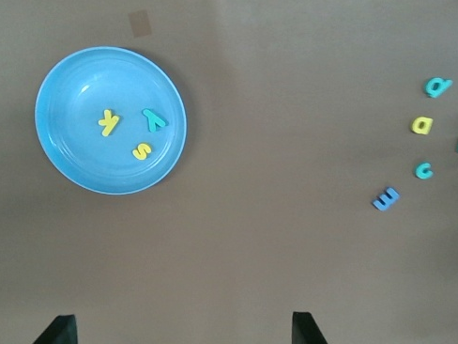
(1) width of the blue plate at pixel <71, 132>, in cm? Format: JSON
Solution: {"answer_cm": 19.6}
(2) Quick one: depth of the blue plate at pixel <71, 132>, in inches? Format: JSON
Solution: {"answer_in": 19.5}
